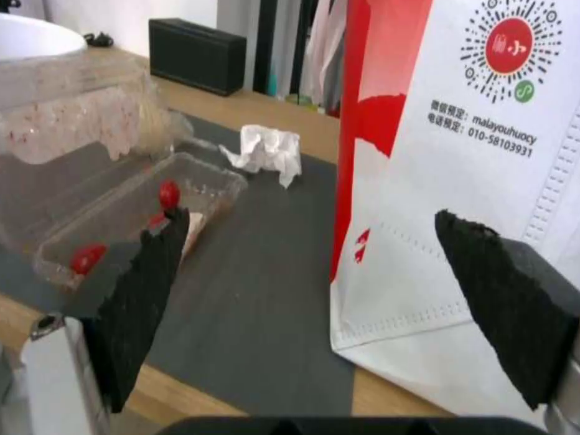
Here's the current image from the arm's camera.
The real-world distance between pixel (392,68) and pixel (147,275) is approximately 0.178 m.
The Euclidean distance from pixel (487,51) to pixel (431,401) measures 0.186 m.
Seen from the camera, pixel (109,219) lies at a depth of 0.290 m.
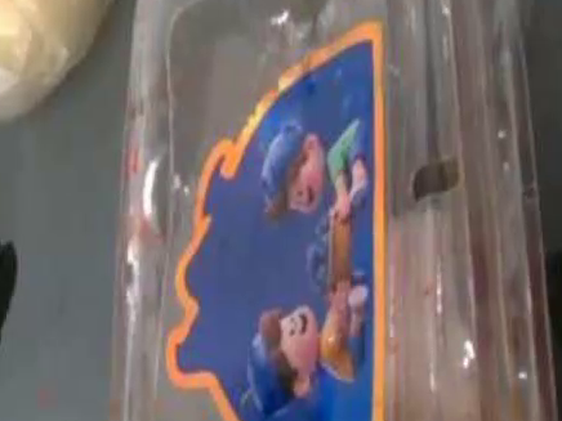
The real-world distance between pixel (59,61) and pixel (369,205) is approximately 0.155 m.
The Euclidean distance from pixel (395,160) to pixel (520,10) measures 0.050 m.
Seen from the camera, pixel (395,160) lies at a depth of 0.112 m.
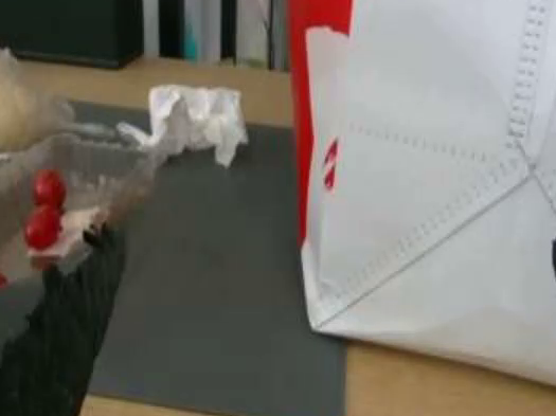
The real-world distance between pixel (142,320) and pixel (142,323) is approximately 0.004 m.
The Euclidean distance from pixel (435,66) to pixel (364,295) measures 0.102 m.
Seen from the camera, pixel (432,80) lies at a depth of 0.259 m.
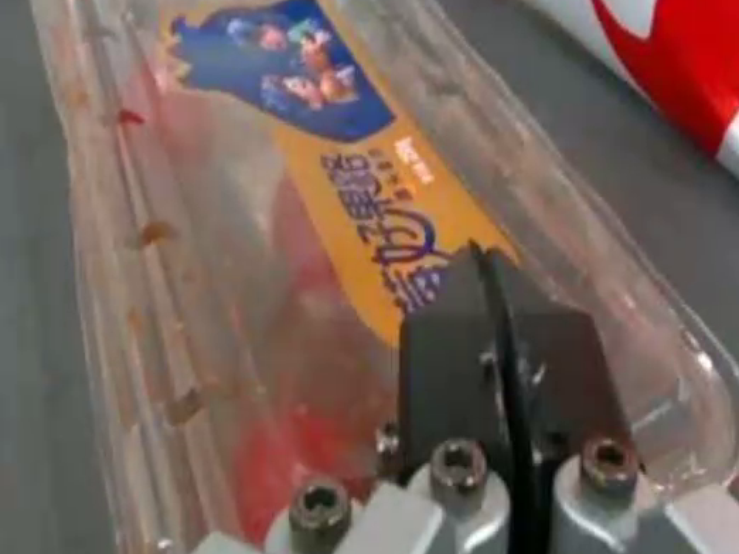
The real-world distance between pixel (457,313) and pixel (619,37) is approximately 0.203 m.
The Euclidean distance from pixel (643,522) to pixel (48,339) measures 0.130 m.
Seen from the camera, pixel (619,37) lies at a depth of 0.289 m.
